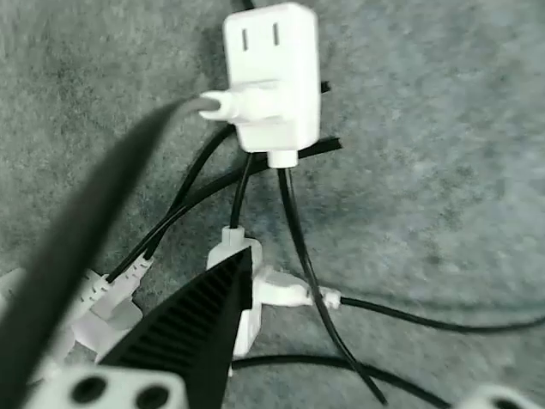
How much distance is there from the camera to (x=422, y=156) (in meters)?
0.155

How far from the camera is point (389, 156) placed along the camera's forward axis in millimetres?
159

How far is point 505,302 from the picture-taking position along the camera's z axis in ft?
0.528

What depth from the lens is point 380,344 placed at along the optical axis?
183 millimetres

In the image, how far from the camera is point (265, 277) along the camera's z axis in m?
0.171

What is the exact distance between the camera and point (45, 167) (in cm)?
21.1

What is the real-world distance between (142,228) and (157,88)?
7.1cm

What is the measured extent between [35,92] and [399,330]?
0.215 meters

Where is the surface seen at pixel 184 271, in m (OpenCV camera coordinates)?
(-0.046, 0.035, 0.204)

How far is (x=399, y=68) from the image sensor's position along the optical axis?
149mm

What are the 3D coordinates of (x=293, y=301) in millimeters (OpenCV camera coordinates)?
(9, 42, 167)

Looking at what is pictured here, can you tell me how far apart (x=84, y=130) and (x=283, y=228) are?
11.3 centimetres

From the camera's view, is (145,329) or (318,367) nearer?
(145,329)

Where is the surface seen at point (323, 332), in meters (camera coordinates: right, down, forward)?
(0.025, 0.062, 0.189)

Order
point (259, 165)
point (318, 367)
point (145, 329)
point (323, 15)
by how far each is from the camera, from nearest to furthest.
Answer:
point (145, 329), point (323, 15), point (259, 165), point (318, 367)

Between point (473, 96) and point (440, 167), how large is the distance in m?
0.028

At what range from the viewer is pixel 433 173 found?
15.6 centimetres

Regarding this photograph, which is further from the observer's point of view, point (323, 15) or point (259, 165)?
point (259, 165)

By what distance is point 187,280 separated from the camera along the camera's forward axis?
20.5 centimetres

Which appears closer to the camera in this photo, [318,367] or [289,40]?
[289,40]

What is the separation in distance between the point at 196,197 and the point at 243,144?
4.7 cm

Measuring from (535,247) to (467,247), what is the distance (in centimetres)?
2.4

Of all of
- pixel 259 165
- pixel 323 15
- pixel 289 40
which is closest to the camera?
pixel 289 40
